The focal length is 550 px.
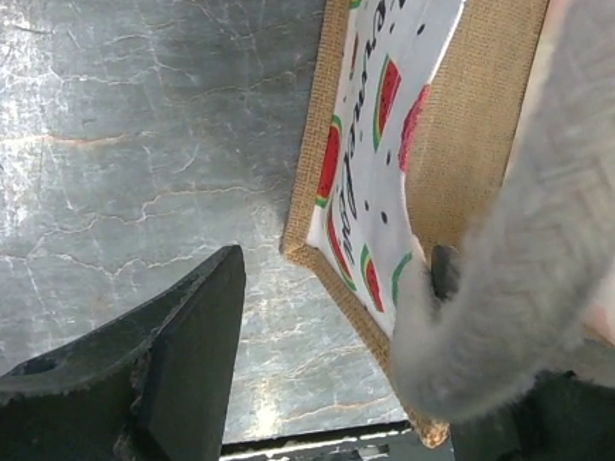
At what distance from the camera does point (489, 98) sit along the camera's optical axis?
301 mm

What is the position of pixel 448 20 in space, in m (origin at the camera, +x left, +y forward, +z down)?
(-0.034, 0.127, -0.051)

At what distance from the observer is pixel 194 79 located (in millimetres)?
258

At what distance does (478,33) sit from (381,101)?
154 mm

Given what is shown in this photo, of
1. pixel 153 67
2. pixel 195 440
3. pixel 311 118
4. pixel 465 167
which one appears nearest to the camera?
pixel 195 440

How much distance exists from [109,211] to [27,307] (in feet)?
0.202

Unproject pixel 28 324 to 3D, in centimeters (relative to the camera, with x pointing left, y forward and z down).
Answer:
(13.5, 28.0, 4.5)

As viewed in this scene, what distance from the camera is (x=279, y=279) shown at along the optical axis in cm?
31.0

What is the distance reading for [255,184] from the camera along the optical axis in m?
0.285

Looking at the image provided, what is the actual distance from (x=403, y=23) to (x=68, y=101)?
0.163m

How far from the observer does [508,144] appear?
1.030 feet

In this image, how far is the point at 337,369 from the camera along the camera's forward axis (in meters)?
0.345

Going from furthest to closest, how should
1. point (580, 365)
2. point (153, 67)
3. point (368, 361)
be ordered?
point (368, 361), point (153, 67), point (580, 365)

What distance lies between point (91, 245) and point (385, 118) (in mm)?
176

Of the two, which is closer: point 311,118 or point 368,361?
point 311,118

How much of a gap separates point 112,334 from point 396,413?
31.3cm

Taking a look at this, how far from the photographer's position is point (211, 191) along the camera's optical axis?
0.280 metres

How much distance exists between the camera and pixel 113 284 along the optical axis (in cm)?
28.5

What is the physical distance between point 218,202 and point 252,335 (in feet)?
0.270

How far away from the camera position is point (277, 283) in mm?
311

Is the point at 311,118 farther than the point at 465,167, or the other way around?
the point at 465,167

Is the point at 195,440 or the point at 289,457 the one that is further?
the point at 289,457

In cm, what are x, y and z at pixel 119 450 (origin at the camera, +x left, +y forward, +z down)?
(2.2, 6.9, 2.6)
